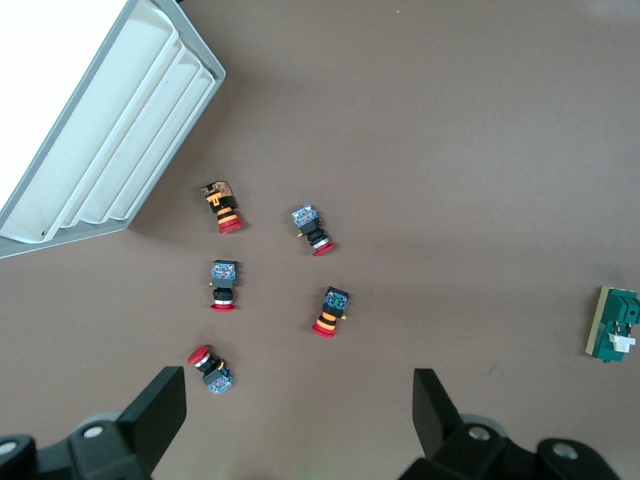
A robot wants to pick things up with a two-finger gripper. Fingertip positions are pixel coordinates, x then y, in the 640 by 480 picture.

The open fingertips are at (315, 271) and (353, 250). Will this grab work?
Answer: No

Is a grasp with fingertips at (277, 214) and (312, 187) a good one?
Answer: No

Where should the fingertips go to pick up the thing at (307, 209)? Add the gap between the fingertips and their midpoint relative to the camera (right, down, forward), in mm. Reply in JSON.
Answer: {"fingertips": [[298, 237], [326, 222]], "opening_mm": 52, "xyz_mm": [-17, -23, 611]}

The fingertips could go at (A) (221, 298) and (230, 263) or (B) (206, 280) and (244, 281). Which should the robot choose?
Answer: B

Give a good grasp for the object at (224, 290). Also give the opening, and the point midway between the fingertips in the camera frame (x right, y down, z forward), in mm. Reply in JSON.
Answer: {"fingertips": [[208, 284], [242, 287]], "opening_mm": 54, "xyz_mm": [-156, 67, 620]}

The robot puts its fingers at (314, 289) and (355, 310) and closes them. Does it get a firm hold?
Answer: Yes

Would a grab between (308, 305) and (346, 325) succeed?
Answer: Yes

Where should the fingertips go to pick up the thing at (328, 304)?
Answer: [[314, 303], [346, 315]]

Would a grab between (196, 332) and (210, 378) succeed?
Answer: No

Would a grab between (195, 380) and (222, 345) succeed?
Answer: Yes

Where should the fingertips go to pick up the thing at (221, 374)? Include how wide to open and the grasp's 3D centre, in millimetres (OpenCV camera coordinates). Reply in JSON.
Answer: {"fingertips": [[199, 376], [227, 358]], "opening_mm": 56, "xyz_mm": [-181, 203, 638]}

